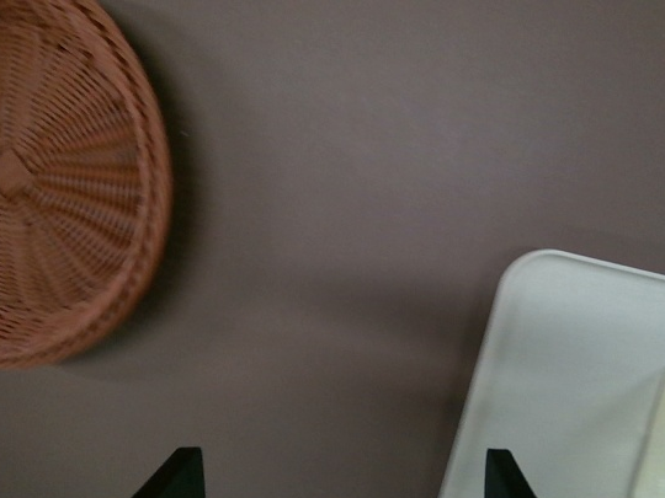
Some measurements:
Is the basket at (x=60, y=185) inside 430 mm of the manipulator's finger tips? Yep
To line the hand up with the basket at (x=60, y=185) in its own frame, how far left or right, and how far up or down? Left: 235 mm, up: 107 mm
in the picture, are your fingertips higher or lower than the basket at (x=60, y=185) Lower
